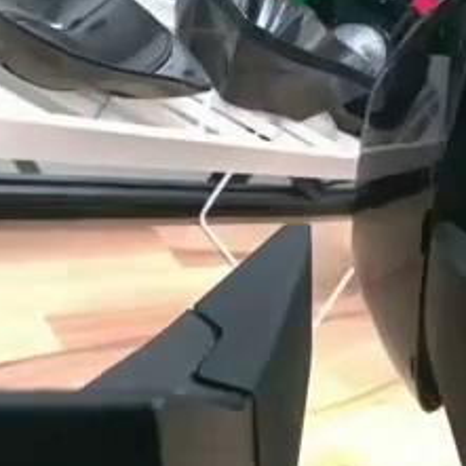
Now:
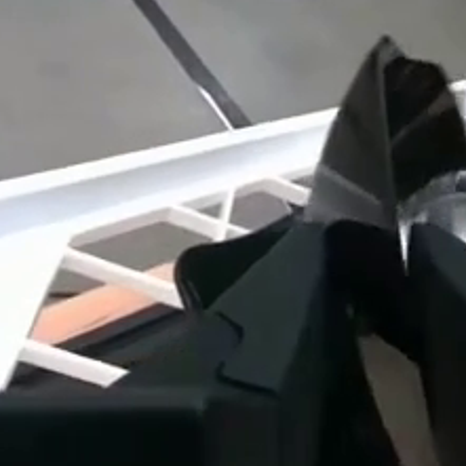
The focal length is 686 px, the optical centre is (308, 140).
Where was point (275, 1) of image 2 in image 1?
hidden
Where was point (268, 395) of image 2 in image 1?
on the gripper
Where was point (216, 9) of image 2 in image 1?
hidden
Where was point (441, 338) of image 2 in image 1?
on the gripper
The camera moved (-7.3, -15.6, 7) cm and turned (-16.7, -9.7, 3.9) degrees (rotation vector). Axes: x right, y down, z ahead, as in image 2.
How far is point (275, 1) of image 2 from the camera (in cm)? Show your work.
Same point in image 1: hidden, so can't triangulate
Depth ≈ 227.8 cm
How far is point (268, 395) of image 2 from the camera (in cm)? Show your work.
Same point in image 1: it moves with the camera, so can't triangulate
Depth ≈ 5.7 cm
